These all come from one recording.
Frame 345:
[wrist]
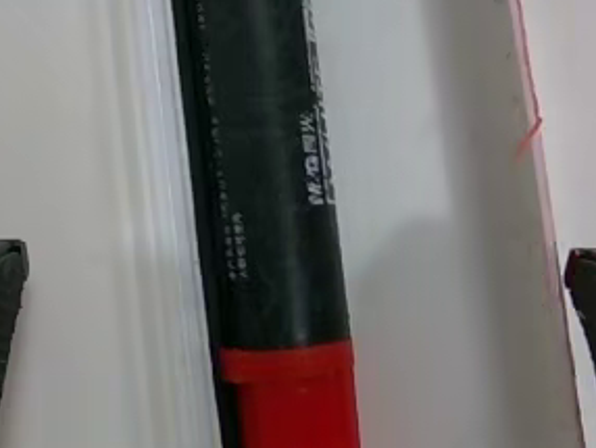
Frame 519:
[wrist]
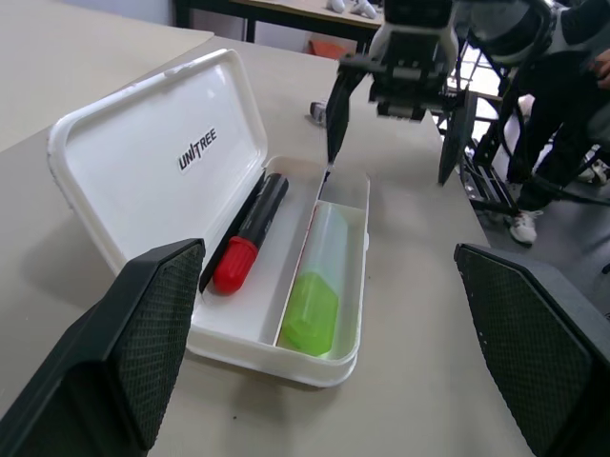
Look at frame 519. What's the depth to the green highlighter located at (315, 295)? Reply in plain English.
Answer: It's 187 millimeters away.
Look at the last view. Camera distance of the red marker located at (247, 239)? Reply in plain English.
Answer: The camera is 218 millimeters from the red marker located at (247, 239).
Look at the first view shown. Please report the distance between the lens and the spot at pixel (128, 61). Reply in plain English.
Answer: It's roughly 118 millimeters from the lens.
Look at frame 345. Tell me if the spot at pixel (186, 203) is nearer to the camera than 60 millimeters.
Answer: no
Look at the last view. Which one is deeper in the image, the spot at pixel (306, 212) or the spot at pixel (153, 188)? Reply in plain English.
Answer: I'd go with the spot at pixel (306, 212).
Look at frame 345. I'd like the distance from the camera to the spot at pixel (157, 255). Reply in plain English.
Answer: Somewhere near 116 millimeters.
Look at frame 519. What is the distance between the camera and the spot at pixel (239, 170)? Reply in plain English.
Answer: The camera is 271 millimeters from the spot at pixel (239, 170).
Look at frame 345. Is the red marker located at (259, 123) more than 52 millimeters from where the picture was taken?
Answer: yes
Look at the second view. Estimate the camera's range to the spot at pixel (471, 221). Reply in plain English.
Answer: Somewhere near 296 millimeters.
